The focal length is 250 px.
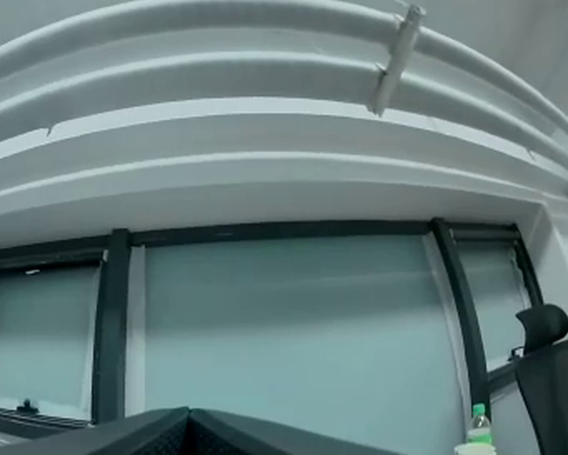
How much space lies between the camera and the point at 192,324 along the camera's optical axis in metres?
0.946

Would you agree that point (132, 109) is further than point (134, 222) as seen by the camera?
No

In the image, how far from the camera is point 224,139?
1.006 metres

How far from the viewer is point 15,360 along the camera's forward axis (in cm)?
59.8

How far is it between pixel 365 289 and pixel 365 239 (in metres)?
0.274

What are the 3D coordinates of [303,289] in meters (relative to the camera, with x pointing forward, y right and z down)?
(1.159, 0.098, 0.274)

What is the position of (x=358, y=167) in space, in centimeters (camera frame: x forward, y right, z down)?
(114.7, 32.3, -25.6)

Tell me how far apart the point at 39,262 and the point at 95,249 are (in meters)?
0.326

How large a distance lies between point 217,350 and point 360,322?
0.666 meters

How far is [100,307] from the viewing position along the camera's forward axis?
2.630ft

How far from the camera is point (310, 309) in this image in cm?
112.0

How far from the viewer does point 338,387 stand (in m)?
0.980

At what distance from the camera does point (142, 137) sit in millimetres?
880

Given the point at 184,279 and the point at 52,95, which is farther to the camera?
the point at 184,279

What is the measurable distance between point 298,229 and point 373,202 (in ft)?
1.221

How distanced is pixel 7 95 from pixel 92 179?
18.33 inches

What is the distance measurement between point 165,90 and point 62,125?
0.445m

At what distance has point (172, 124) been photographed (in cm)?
89.1

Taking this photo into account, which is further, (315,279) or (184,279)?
(315,279)

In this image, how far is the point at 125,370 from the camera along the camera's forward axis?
0.761 metres

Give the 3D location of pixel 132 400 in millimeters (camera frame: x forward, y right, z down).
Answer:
(711, -561, 688)
